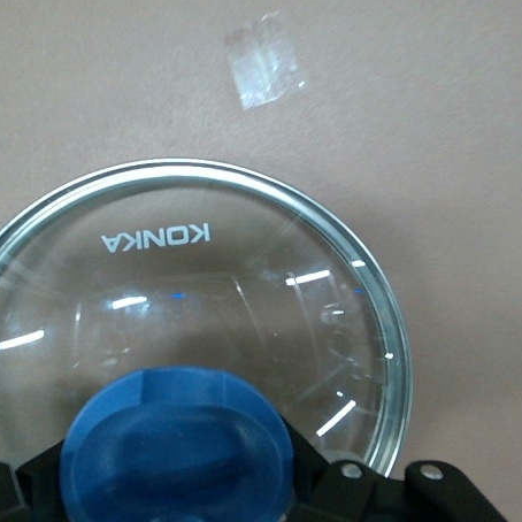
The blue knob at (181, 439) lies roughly 4.9 centimeters from the fingertips.
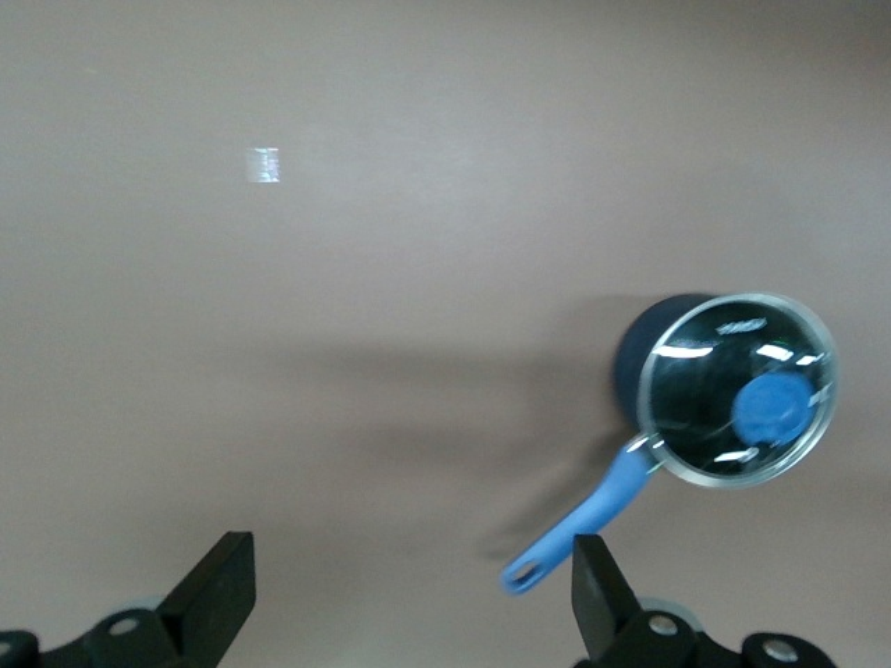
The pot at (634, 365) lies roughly 35.2 centimeters from the fingertips.
